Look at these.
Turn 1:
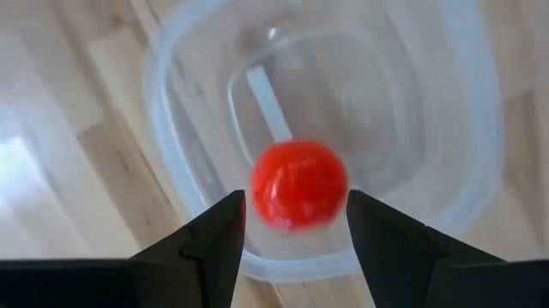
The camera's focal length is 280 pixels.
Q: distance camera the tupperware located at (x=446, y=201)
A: 18.7 cm
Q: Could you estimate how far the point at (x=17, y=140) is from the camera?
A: 20.8 cm
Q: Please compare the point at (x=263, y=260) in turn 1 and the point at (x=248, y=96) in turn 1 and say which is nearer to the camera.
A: The point at (x=248, y=96) in turn 1
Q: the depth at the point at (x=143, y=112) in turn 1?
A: 19.3 cm
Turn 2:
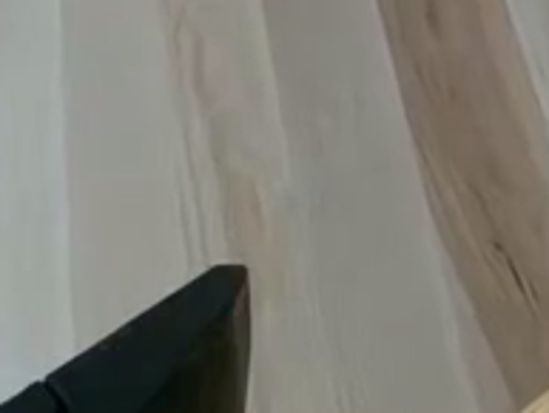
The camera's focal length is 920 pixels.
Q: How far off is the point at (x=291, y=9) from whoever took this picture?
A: 35.4 cm
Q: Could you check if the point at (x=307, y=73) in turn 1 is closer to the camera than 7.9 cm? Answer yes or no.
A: No
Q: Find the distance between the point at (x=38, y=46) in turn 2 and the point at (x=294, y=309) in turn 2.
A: 17.8 cm
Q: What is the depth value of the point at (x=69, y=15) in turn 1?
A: 18.2 cm
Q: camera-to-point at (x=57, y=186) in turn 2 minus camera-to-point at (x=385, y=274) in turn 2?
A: 7.4 cm
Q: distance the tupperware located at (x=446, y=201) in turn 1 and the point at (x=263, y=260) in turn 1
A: 13.7 cm
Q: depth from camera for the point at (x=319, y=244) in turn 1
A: 20.5 cm
